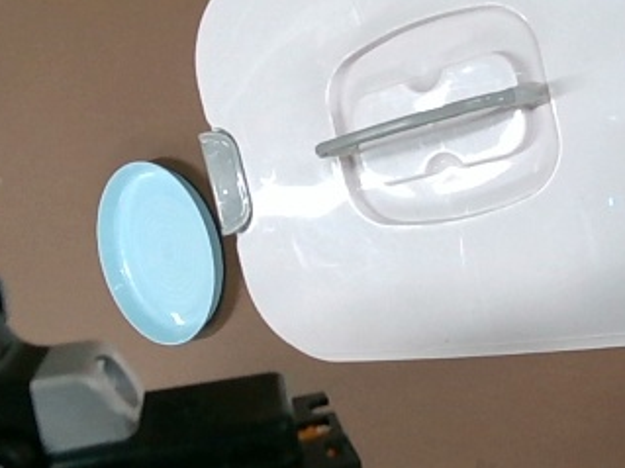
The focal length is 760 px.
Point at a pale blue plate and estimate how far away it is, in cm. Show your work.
Position in the image: (159, 247)
Opposite edges: (150, 163), (170, 344)
Size in pixels = sqrt((170 - 150)^2 + (344 - 163)^2) = 182 px
True size ≈ 18.6 cm
Distance from the camera = focal length * true size / size in pixels = 760 * 18.6 / 182 = 77.7 cm
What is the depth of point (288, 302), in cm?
45.8
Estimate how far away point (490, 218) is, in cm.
37.0
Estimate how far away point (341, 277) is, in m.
0.431
